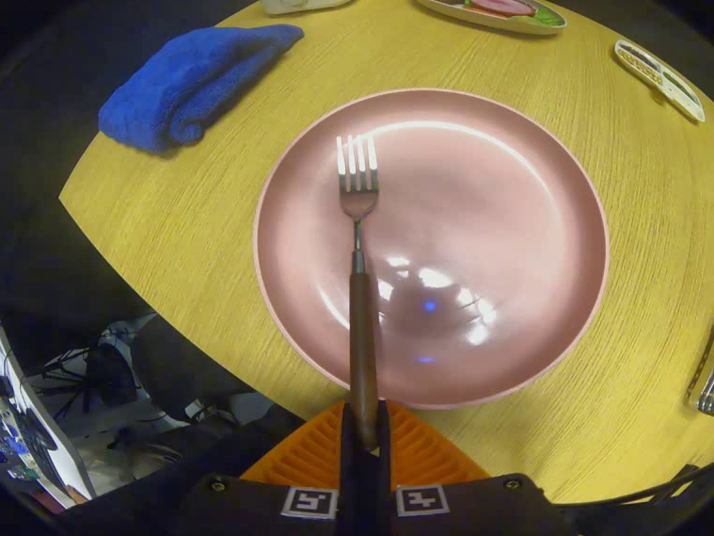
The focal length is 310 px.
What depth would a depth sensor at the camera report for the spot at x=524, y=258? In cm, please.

15.7

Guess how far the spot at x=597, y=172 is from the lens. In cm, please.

16.9

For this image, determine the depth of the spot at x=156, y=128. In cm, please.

17.6

